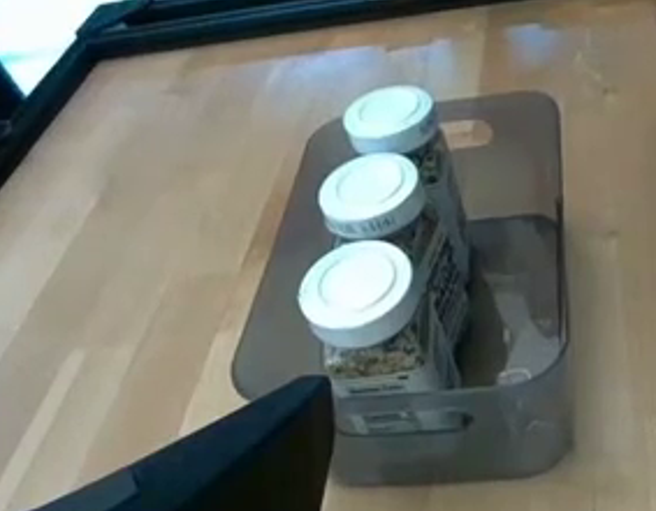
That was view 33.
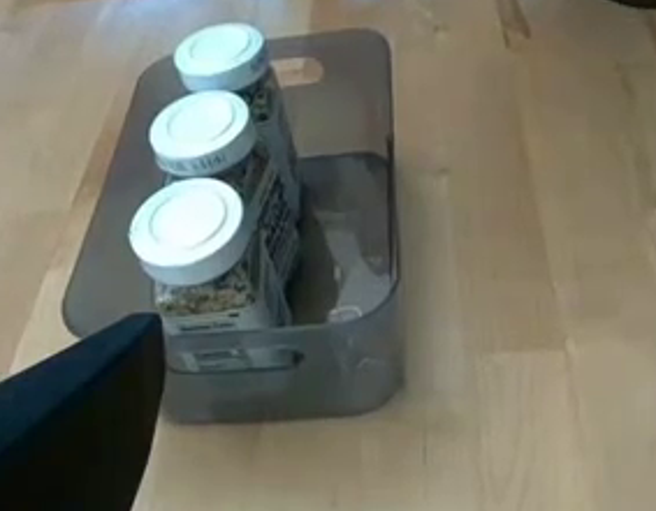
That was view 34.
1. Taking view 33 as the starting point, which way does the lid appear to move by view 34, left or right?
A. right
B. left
B
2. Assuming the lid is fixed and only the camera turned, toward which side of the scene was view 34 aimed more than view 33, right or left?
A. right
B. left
A
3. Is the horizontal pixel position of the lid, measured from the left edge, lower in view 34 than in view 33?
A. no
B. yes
B
